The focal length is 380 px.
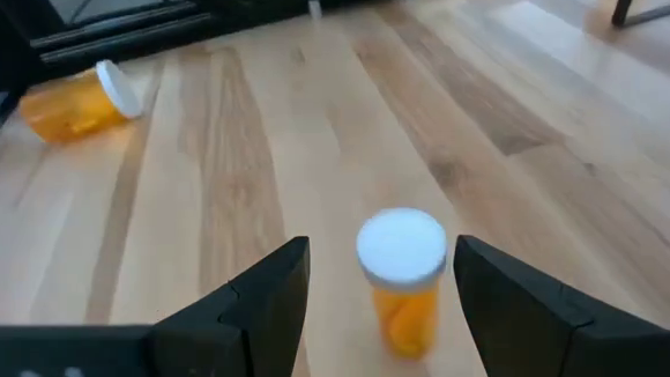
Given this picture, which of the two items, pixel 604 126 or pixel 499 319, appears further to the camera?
pixel 604 126

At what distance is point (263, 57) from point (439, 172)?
0.728ft

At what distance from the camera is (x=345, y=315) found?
16.1 centimetres

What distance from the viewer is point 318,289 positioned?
6.78 inches

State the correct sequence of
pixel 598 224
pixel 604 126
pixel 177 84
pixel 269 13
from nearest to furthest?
1. pixel 598 224
2. pixel 604 126
3. pixel 177 84
4. pixel 269 13

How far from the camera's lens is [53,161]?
11.39 inches

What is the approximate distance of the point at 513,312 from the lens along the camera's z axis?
0.073m

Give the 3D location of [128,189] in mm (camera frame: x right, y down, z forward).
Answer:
(-135, 0, 249)

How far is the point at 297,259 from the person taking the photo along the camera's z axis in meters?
0.088

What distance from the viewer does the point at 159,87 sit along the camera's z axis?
1.139 feet

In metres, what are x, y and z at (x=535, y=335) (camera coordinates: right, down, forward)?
(0.036, 0.027, 0.066)

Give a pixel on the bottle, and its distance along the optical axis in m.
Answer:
(402,281), 0.101 m

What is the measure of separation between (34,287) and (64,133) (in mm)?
142

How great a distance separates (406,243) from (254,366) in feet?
0.190

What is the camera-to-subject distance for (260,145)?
258mm

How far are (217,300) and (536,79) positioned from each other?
267 mm

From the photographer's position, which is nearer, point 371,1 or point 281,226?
point 281,226

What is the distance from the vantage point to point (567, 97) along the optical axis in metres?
0.236
